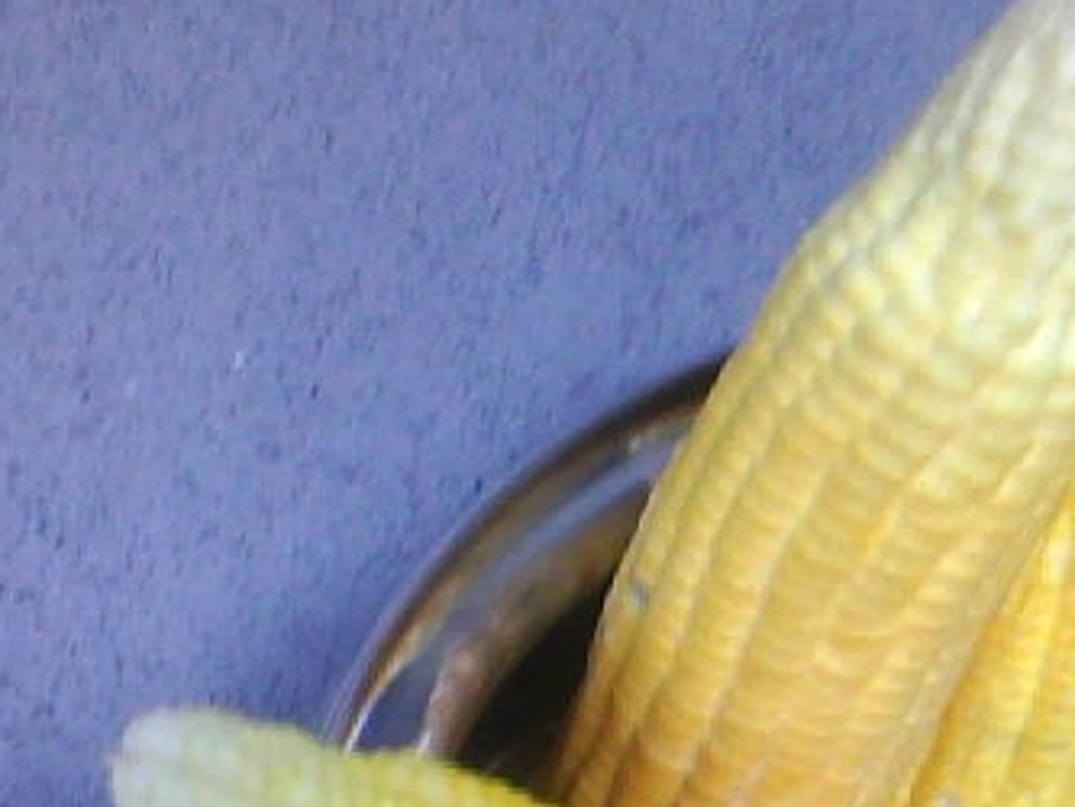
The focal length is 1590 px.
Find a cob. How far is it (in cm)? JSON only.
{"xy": [850, 505], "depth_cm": 18.8}
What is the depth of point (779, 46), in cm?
46.2
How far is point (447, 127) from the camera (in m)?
0.435
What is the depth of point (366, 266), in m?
0.413
